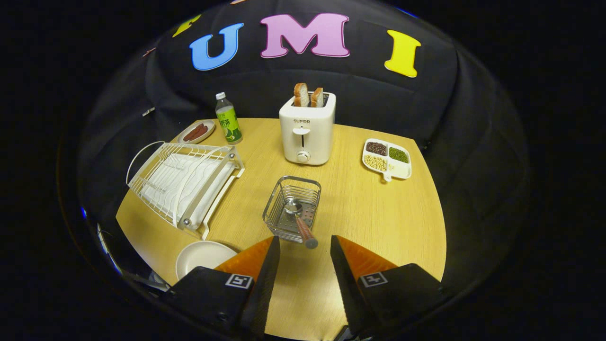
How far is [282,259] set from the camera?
0.252 m

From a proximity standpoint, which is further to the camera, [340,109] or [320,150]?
[340,109]

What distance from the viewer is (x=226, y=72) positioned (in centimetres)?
47.1

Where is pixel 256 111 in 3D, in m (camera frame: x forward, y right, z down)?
(0.648, -0.240, -0.353)

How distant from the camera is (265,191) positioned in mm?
362

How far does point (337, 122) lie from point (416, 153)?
1.217 feet

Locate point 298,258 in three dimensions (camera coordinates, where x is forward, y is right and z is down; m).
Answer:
(0.254, -0.015, 0.177)

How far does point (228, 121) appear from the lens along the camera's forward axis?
415 mm

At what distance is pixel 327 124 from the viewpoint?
31.7 cm

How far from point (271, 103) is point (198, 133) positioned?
0.363 m

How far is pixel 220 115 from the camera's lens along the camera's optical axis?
388mm

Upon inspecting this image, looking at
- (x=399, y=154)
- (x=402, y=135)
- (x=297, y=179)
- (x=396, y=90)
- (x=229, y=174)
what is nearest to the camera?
(x=297, y=179)

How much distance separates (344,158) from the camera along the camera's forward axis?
436mm

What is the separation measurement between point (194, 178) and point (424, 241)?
2.082 feet

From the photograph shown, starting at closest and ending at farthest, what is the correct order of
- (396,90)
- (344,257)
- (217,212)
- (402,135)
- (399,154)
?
(344,257), (217,212), (399,154), (396,90), (402,135)

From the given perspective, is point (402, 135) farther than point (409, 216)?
Yes

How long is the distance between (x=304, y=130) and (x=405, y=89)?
53.7 cm

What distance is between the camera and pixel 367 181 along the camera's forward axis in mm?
375

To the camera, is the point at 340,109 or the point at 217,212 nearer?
the point at 217,212

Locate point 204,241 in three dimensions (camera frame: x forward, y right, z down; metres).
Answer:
(0.238, -0.207, 0.150)

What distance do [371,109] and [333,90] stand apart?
0.619 ft

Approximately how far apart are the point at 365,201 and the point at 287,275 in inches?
9.74

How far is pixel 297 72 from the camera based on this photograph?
0.478m
